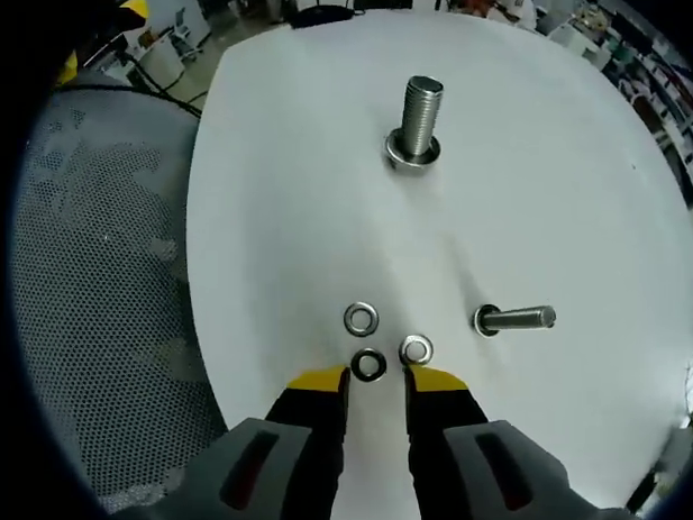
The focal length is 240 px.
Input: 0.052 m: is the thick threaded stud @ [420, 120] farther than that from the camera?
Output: yes
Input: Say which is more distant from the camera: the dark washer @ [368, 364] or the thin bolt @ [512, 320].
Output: the dark washer
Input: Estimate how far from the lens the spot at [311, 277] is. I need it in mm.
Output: 141 mm
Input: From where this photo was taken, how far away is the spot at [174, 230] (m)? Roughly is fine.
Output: 0.17 m
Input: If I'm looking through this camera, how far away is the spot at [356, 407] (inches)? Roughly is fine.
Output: 5 in
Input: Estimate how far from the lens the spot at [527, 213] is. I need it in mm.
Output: 138 mm
